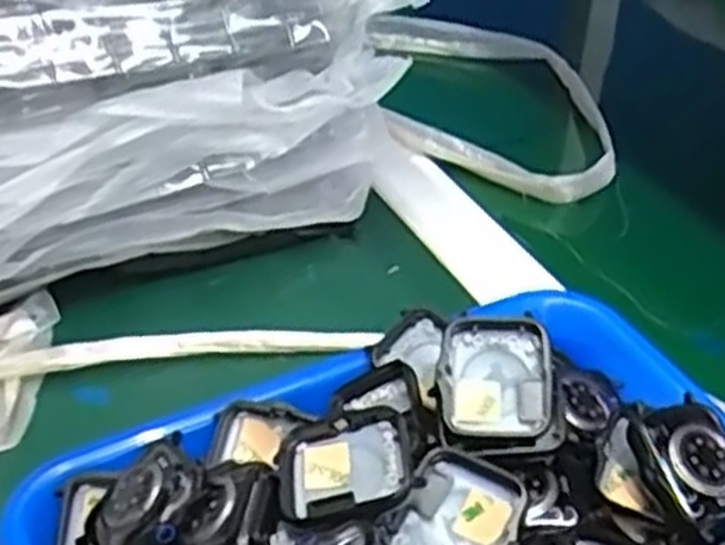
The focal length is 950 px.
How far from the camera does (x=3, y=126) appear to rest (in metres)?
0.392

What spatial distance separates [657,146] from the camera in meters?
0.844

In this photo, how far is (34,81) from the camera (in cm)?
38.2

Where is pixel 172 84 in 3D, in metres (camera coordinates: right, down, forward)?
(-0.081, -0.080, 0.404)

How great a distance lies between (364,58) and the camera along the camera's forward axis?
440 millimetres

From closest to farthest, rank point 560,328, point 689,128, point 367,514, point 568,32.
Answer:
point 367,514 → point 560,328 → point 689,128 → point 568,32

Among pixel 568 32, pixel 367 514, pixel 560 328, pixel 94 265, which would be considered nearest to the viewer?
pixel 367 514

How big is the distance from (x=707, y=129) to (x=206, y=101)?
546 mm

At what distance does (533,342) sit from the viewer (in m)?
0.336

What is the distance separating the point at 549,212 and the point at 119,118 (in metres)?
0.236

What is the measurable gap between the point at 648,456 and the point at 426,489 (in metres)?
0.074

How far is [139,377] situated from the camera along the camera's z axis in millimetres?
412

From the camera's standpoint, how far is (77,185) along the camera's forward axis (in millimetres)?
406

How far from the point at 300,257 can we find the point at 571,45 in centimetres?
60.1

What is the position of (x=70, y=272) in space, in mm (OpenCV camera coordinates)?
(-134, 0, 432)

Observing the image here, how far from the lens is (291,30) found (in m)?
0.407

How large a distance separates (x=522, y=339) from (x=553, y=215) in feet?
0.627

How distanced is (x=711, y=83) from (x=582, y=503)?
0.559 metres

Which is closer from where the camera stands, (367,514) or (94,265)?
(367,514)

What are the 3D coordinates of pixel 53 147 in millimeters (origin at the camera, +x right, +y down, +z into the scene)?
(-129, -52, 394)

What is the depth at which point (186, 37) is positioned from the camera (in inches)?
15.35

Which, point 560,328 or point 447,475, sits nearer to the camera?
point 447,475

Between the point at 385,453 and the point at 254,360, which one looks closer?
the point at 385,453
